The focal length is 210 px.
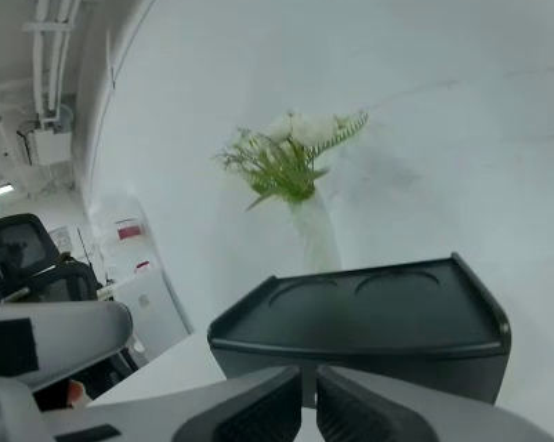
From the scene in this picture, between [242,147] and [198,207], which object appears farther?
[198,207]

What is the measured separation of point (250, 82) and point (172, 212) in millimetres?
597

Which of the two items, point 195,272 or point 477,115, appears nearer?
point 477,115

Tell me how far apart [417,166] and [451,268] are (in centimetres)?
20.1

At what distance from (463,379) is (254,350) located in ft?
0.488

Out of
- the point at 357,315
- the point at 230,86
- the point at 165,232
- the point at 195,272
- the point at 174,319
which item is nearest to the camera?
the point at 357,315

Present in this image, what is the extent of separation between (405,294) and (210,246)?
66.4cm

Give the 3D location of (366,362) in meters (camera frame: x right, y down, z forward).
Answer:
(0.054, 0.085, 0.101)

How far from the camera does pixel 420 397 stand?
0.048 meters

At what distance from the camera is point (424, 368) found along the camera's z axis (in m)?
0.082

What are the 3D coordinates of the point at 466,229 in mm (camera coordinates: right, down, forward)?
(292, 0, 252)

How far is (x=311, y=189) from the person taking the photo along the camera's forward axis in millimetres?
306

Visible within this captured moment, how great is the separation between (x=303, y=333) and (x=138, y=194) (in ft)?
4.077

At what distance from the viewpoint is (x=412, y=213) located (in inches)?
12.04

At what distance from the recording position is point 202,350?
286mm

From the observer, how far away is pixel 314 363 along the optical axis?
0.392 feet

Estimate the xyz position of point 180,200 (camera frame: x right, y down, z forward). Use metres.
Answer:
(-0.366, -0.084, 0.790)

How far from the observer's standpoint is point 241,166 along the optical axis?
0.295 metres

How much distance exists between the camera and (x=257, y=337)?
6.17 inches

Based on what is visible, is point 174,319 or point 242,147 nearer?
point 242,147

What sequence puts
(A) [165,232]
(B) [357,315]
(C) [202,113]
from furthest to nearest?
(A) [165,232] > (C) [202,113] > (B) [357,315]

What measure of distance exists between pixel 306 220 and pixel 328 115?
21.5cm

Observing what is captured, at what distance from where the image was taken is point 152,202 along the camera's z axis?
97.5 cm
